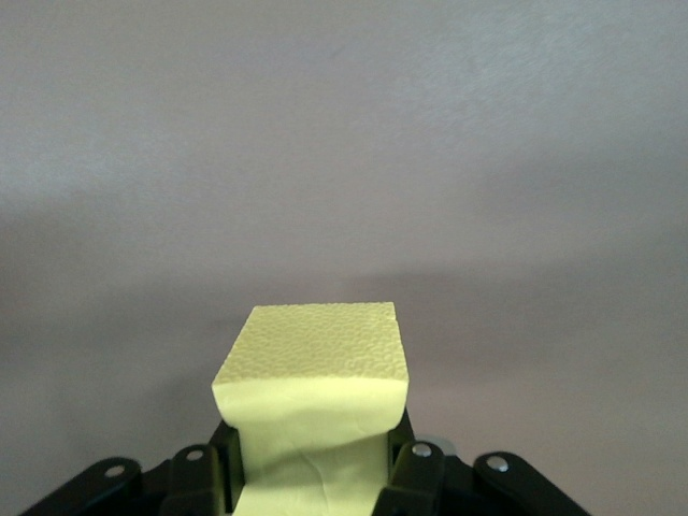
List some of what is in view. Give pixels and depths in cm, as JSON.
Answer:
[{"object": "yellow block", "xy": [312, 371], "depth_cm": 11.9}]

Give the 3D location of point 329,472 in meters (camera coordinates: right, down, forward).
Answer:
(-0.005, 0.064, 0.124)

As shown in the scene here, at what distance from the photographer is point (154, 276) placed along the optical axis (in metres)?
0.250

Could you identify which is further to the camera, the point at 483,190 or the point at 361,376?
the point at 483,190

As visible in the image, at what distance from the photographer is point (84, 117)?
0.771 ft

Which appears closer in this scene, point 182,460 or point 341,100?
point 182,460

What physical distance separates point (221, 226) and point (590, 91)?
22.3 cm

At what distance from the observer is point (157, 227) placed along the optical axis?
0.245 metres

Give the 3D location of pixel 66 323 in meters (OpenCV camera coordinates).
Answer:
(-0.174, 0.039, 0.256)

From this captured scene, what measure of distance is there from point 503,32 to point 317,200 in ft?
0.449

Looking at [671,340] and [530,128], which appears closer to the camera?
[530,128]

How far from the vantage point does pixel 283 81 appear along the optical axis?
9.08 inches

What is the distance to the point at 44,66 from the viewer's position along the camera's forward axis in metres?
0.231

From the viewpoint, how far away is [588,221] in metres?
0.242

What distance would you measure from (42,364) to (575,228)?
1.110 ft

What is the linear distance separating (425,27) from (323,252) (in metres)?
0.136

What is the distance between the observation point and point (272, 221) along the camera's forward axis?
0.800ft

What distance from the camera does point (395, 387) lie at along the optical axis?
11.6 centimetres
